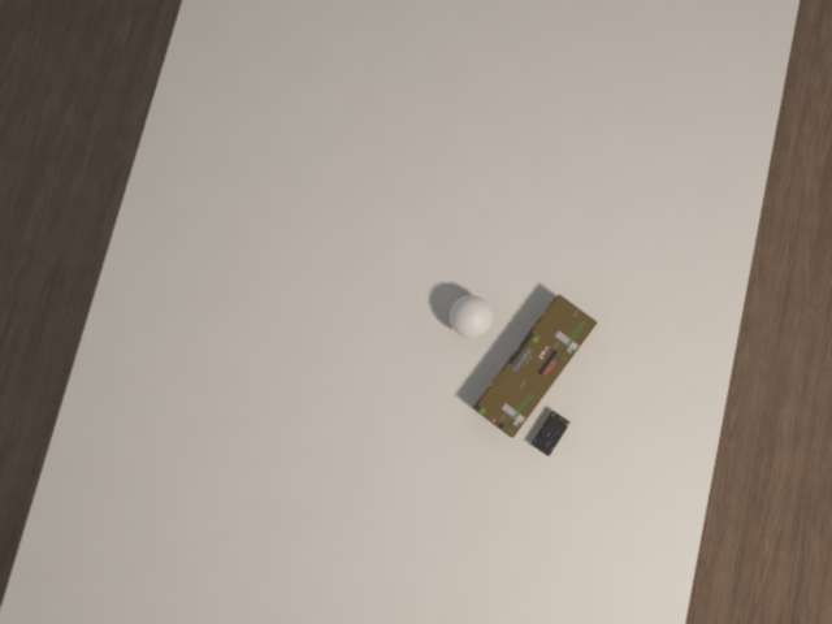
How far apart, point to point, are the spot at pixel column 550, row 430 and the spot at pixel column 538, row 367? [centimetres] 8.5 cm.
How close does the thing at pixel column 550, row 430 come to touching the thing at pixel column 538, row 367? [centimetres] 2.4 cm.
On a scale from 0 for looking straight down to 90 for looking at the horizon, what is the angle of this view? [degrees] 7°.
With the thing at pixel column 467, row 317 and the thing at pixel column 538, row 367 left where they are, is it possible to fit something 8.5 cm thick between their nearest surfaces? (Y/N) N.
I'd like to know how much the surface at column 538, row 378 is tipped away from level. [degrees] 0°.
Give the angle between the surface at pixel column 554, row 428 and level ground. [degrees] 1°.
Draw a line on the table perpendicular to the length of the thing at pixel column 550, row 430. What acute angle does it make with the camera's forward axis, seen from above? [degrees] 56°.
